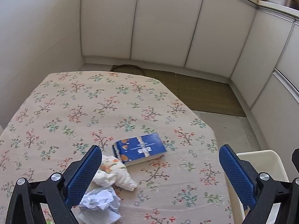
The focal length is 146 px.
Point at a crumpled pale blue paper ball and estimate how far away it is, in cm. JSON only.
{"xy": [101, 208], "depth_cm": 15.9}
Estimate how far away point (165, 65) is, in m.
1.058
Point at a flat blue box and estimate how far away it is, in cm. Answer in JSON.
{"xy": [139, 148], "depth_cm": 28.9}
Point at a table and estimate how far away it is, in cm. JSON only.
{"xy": [105, 103], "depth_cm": 38.0}
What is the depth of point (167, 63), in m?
1.028
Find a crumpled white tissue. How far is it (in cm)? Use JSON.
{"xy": [114, 174], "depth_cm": 22.6}
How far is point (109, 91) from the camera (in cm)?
41.7
